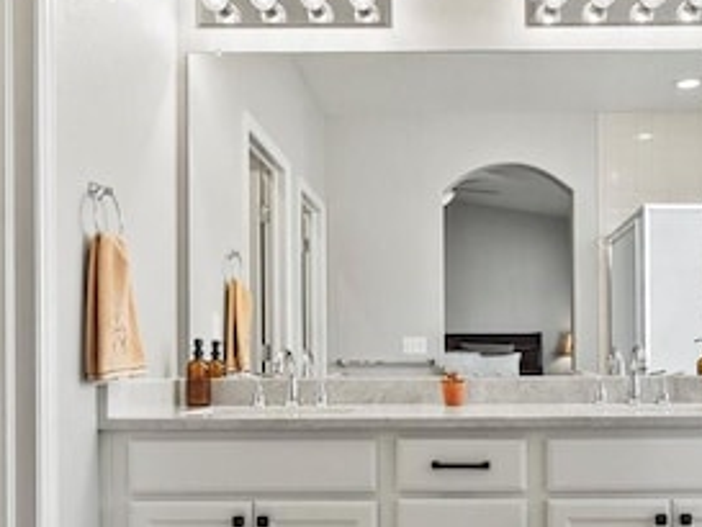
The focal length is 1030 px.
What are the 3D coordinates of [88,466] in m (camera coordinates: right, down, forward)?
(-0.64, 0.50, 2.57)

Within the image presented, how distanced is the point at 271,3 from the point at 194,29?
0.26 m

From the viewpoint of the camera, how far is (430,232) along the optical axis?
3260mm

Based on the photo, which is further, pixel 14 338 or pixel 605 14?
pixel 605 14

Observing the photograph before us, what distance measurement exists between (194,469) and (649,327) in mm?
1472

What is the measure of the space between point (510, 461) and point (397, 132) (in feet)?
3.96

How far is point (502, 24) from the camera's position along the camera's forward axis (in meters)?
3.33

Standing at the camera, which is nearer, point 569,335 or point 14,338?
point 14,338

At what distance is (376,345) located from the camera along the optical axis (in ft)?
10.7

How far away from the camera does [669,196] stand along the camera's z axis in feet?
10.5

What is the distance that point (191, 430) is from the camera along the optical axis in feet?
8.64

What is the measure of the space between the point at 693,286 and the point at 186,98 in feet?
5.64

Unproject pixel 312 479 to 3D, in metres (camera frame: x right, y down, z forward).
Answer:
(-0.10, 0.55, 2.61)

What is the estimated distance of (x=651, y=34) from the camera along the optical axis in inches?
128

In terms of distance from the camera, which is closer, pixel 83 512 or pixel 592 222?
pixel 83 512

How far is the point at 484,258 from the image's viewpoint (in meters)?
3.22

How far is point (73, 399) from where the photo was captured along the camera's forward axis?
2472mm

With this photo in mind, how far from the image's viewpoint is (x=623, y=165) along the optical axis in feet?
10.5

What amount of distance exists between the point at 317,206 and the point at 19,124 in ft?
3.90

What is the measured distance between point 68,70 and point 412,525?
4.49 ft

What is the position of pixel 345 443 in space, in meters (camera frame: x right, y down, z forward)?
(-0.01, 0.46, 2.61)
